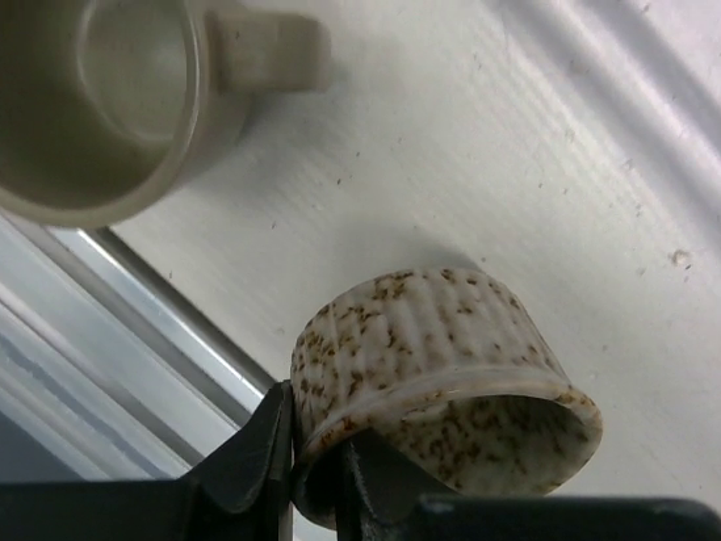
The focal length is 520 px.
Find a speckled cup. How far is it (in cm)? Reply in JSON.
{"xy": [431, 357], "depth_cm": 9.8}
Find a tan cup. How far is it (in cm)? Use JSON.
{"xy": [72, 110], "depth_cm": 13.6}
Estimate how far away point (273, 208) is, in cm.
15.0
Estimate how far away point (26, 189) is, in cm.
11.3
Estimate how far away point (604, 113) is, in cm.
12.4
